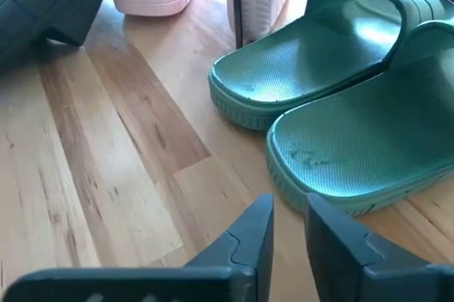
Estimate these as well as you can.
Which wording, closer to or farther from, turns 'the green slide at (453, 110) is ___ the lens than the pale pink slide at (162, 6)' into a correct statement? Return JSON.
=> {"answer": "closer to"}
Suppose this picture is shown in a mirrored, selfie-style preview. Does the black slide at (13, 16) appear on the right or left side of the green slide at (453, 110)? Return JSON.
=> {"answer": "right"}
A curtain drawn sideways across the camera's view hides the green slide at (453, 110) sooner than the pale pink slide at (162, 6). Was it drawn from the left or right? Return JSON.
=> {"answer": "right"}
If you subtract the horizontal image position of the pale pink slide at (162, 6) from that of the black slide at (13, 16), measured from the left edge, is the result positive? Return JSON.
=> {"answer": "no"}
